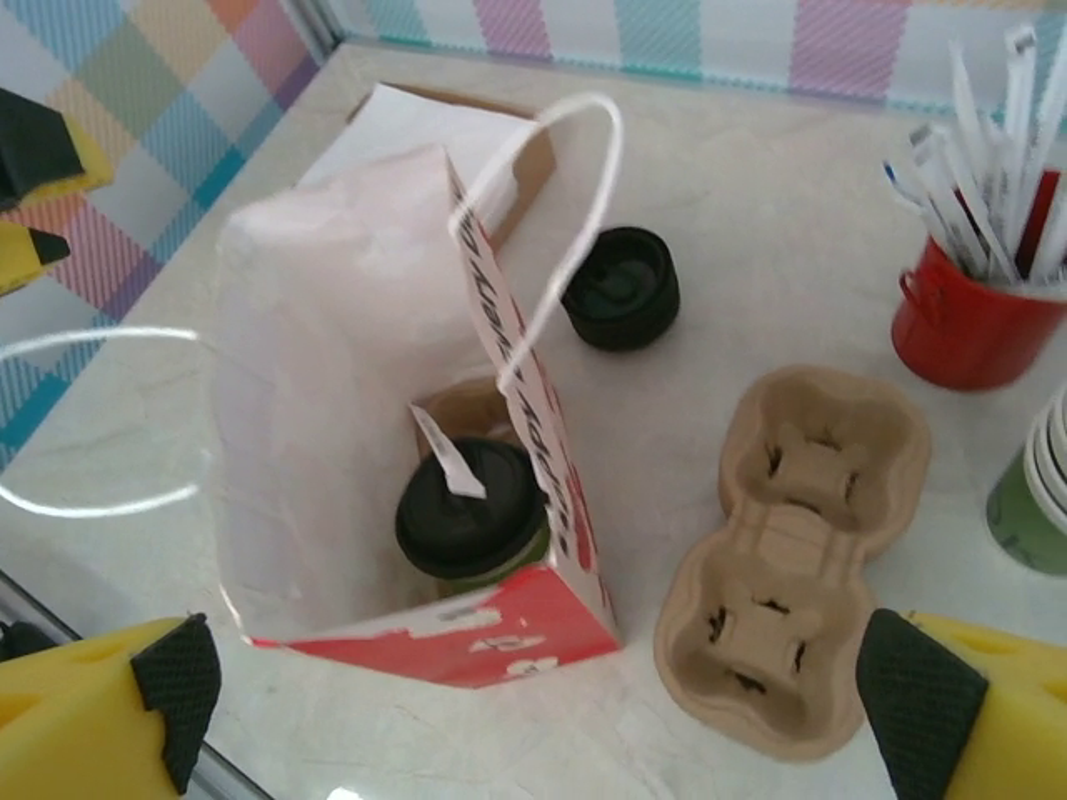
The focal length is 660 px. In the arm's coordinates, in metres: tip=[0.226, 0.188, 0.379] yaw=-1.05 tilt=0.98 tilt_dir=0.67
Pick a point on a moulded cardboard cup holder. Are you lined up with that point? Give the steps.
Moulded cardboard cup holder: pixel (801, 550)
Where the gripper would land if it went straight down: (666, 732)
Offset right in the picture ≈ 0.085 m
Offset up in the picture ≈ 0.084 m
Picture right, in the arm's axes = (cos(yaw), sin(yaw)) = (cos(-1.05), sin(-1.05)) = (0.498, -0.867)
Picture up, in the arm's axes = (-sin(yaw), cos(yaw)) = (0.867, 0.498)
Move = offset right × picture right + offset up × picture up = 0.085 × (0.498, -0.867) + 0.084 × (0.867, 0.498) = (0.115, -0.032) m
Target = tip + move = (0.226, 0.188) + (0.115, -0.032) = (0.341, 0.156) m
Length of the move = √(0.115² + (-0.032)²) = 0.119 m
Lined up (within 0.02 m)? 0.119 ≥ 0.02, so no
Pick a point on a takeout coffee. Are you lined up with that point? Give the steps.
Takeout coffee: pixel (472, 509)
Where the gripper would land if it went straight down: (666, 732)
Offset right in the picture ≈ -0.083 m
Offset up in the picture ≈ 0.104 m
Picture right, in the arm's axes = (cos(yaw), sin(yaw)) = (cos(-1.05), sin(-1.05)) = (0.498, -0.867)
Picture up, in the arm's axes = (-sin(yaw), cos(yaw)) = (0.867, 0.498)
Move = offset right × picture right + offset up × picture up = -0.083 × (0.498, -0.867) + 0.104 × (0.867, 0.498) = (0.049, 0.124) m
Target = tip + move = (0.226, 0.188) + (0.049, 0.124) = (0.275, 0.312) m
Length of the move = √(0.049² + 0.124²) = 0.133 m
Lined up (within 0.02 m)? 0.133 ≥ 0.02, so no
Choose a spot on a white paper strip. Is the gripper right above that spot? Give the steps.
White paper strip: pixel (447, 452)
Where the gripper would land if it went straight down: (666, 732)
Offset right in the picture ≈ -0.090 m
Offset up in the picture ≈ 0.128 m
Picture right, in the arm's axes = (cos(yaw), sin(yaw)) = (cos(-1.05), sin(-1.05)) = (0.498, -0.867)
Picture up, in the arm's axes = (-sin(yaw), cos(yaw)) = (0.867, 0.498)
Move = offset right × picture right + offset up × picture up = -0.090 × (0.498, -0.867) + 0.128 × (0.867, 0.498) = (0.066, 0.142) m
Target = tip + move = (0.226, 0.188) + (0.066, 0.142) = (0.292, 0.330) m
Length of the move = √(0.066² + 0.142²) = 0.157 m
Lined up (within 0.02 m)? 0.157 ≥ 0.02, so no
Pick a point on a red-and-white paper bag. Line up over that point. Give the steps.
Red-and-white paper bag: pixel (334, 334)
Where the gripper would land if it went straight down: (666, 732)
Offset right in the picture ≈ -0.166 m
Offset up in the picture ≈ 0.213 m
Picture right, in the arm's axes = (cos(yaw), sin(yaw)) = (cos(-1.05), sin(-1.05)) = (0.498, -0.867)
Picture up, in the arm's axes = (-sin(yaw), cos(yaw)) = (0.867, 0.498)
Move = offset right × picture right + offset up × picture up = -0.166 × (0.498, -0.867) + 0.213 × (0.867, 0.498) = (0.102, 0.250) m
Target = tip + move = (0.226, 0.188) + (0.102, 0.250) = (0.328, 0.438) m
Length of the move = √(0.102² + 0.250²) = 0.270 m
Lined up already (within 0.02 m)? 0.270 ≥ 0.02, so no
